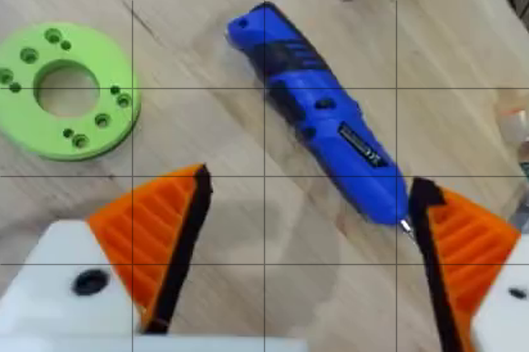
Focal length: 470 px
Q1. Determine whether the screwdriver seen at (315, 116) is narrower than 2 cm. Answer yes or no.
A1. no

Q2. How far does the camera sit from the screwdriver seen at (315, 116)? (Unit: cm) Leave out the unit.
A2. 35.2

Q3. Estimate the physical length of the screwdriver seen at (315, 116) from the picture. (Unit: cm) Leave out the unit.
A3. 20.1

